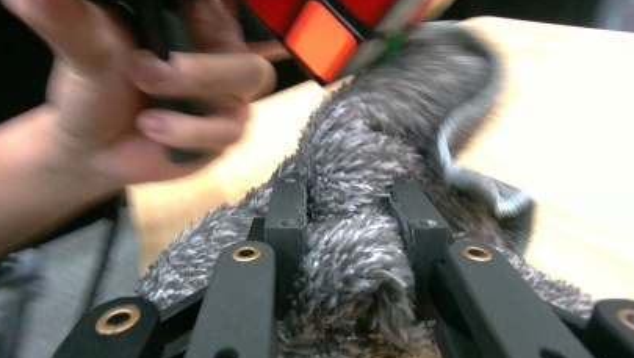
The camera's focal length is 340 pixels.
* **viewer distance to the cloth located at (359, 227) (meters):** 0.08
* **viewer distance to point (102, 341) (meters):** 0.05
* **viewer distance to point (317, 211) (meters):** 0.09
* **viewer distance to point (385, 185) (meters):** 0.09
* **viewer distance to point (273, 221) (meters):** 0.08
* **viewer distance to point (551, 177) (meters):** 0.25
